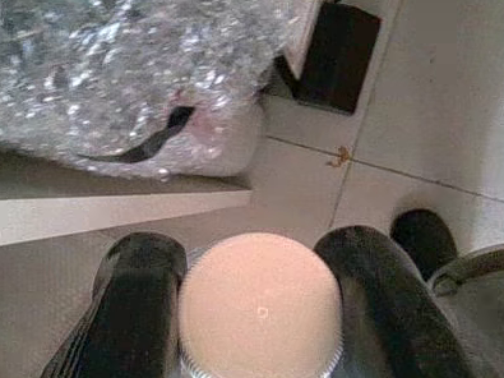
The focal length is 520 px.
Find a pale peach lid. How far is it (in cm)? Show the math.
Position in the image: (258, 304)
Opposite edges: (179, 321), (340, 321)
Size in pixels = 340 - 179 = 161 px
True size ≈ 2.6 cm
Depth = focal length × true size / size in pixels = 520 × 2.6 / 161 = 8.4 cm
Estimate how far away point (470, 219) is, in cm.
59.0
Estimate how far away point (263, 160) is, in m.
0.646
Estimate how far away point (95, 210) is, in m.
0.324
